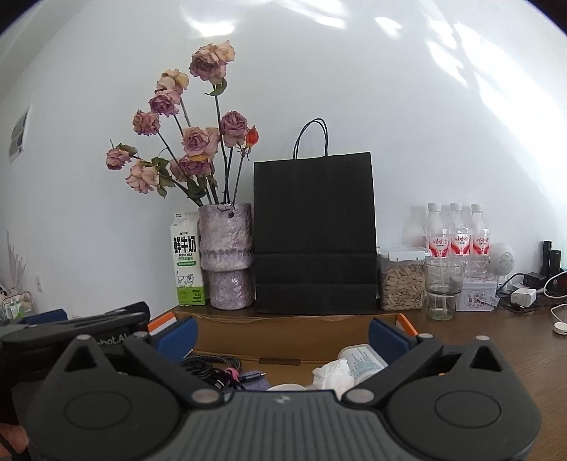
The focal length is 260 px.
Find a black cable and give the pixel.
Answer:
[209,365]

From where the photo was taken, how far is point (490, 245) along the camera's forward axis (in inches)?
20.03

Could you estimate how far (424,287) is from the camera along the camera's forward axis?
48.9 centimetres

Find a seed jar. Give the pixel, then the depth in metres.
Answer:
(402, 279), 0.496 metres

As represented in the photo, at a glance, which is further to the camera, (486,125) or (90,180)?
(90,180)

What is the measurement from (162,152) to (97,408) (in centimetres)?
79.5

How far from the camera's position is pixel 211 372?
0.812 ft

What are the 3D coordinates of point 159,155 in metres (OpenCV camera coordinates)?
(-0.374, -0.304, 0.691)

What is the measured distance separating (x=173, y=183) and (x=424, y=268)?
56.9 cm

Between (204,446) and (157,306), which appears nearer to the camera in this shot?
(204,446)

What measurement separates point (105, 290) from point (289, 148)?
2.704ft

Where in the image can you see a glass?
[443,287]

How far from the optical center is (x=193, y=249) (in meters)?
0.61

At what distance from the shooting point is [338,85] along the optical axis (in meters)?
0.56

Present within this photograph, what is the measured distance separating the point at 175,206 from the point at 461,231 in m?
0.76

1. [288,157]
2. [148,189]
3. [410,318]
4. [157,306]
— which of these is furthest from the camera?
[157,306]

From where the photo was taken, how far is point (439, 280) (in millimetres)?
453

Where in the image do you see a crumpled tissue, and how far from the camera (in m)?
(333, 372), 0.206 m

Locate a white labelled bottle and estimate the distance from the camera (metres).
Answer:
(364, 355), 0.233 metres

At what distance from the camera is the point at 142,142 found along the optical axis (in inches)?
27.53

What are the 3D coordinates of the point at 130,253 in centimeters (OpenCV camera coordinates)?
(-50.9, -0.9, 77.0)

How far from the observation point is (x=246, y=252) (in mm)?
581
